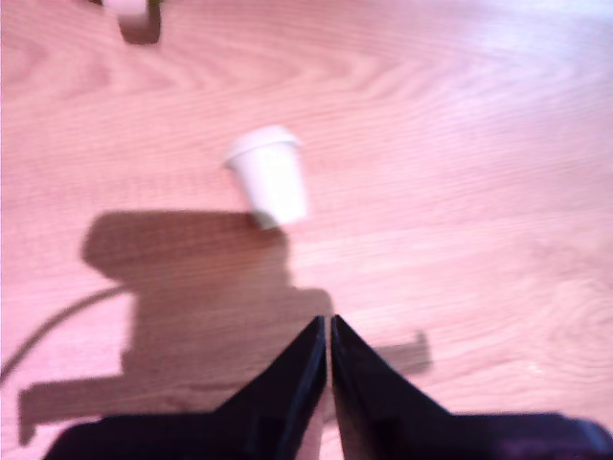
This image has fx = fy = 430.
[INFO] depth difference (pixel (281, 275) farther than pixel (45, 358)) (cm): 4
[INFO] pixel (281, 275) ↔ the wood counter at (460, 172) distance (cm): 13
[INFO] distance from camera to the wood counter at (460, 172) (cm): 27
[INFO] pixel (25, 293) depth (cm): 18
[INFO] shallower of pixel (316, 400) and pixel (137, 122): pixel (316, 400)
